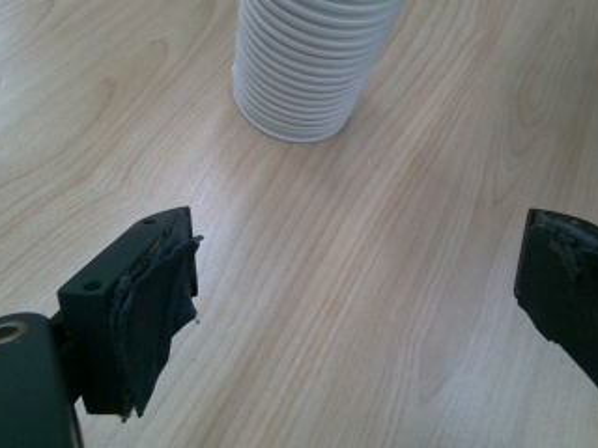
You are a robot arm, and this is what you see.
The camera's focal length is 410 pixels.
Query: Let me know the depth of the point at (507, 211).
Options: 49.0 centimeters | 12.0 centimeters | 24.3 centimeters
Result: 24.3 centimeters
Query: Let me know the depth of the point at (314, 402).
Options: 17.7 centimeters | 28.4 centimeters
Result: 17.7 centimeters
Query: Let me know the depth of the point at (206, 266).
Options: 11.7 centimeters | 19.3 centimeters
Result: 19.3 centimeters
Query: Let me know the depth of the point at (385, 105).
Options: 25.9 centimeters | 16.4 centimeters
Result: 25.9 centimeters
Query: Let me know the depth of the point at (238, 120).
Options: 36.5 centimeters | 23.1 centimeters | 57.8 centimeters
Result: 23.1 centimeters
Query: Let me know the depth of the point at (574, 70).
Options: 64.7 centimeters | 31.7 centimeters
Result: 31.7 centimeters
